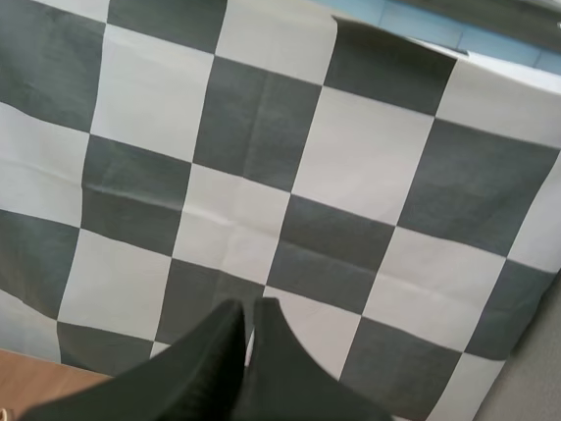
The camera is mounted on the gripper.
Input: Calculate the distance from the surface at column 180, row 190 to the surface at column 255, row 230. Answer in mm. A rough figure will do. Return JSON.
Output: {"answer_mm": 128}
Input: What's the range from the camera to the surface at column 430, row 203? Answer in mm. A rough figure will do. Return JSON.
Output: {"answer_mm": 514}
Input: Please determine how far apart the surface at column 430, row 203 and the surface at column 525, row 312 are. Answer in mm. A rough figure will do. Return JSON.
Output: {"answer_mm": 215}
